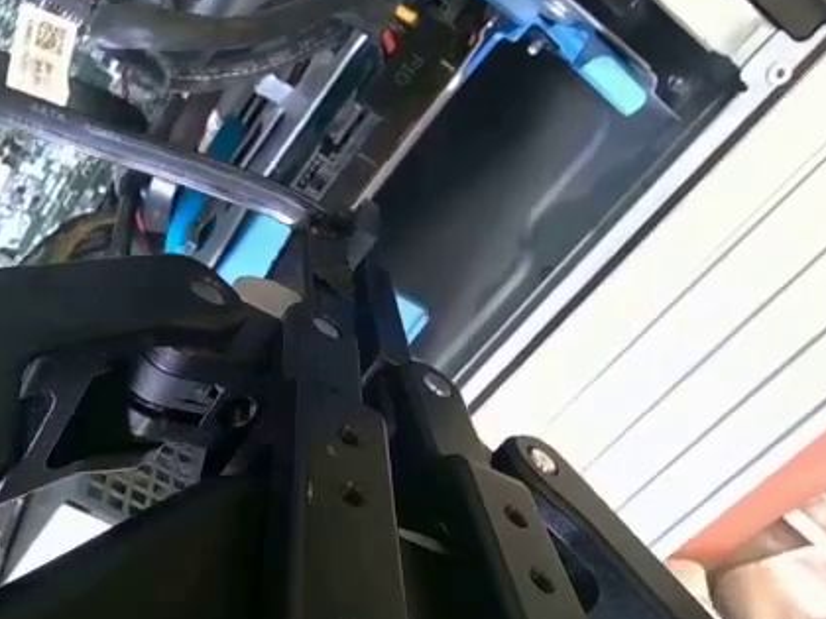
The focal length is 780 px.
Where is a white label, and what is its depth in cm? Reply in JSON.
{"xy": [42, 52], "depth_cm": 16.6}
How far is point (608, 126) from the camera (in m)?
0.203
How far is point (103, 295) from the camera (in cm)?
9.6
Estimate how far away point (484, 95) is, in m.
0.277
